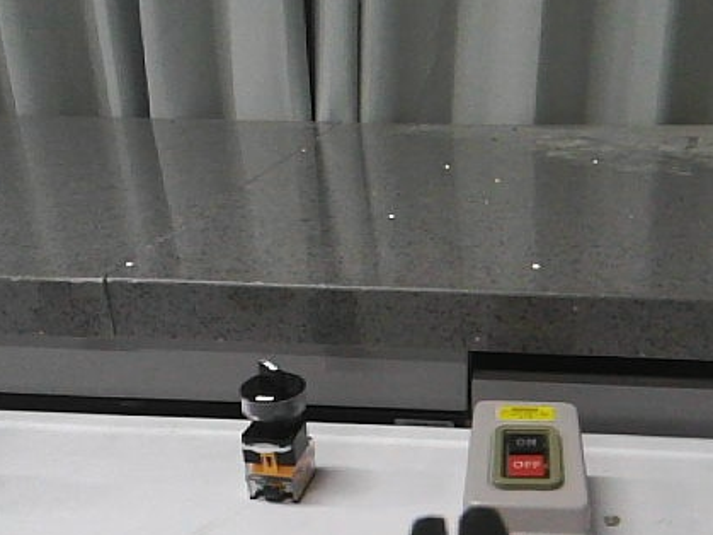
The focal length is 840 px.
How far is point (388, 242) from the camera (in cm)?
58.6
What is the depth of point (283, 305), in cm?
50.5
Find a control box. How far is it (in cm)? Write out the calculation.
Location: (524, 471)
Edges: (465, 495), (587, 495)
Apparent size = 587 - 465 = 122 px
Actual size ~ 5.5 cm
Depth = focal length * actual size / apparent size = 840 * 5.5 / 122 = 37.9 cm
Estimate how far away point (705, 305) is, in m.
0.478
